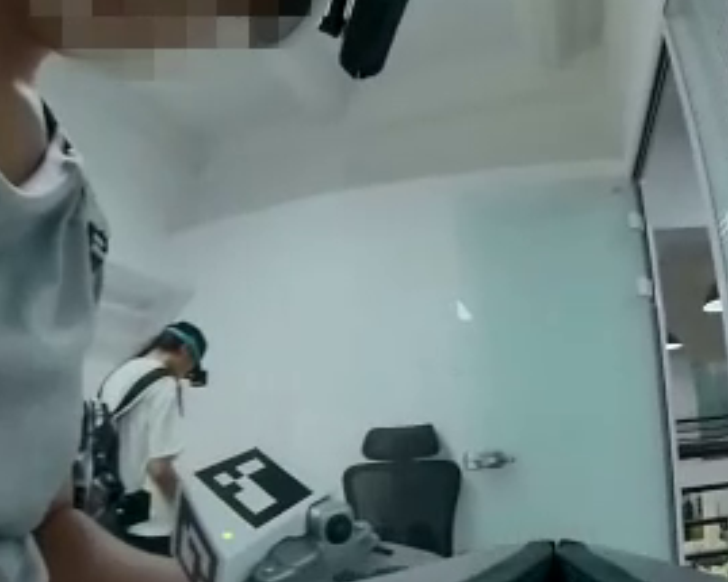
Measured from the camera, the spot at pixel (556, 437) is 1.54 m away.
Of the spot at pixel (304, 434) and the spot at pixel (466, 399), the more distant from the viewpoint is the spot at pixel (304, 434).
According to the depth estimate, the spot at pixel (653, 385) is 1.39 m from the camera.
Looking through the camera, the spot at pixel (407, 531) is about 1.63 m away.
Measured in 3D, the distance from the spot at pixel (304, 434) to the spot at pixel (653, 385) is 1.74 m.
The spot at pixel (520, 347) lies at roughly 1.73 m from the camera.
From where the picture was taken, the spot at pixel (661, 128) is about 1.32 m away.
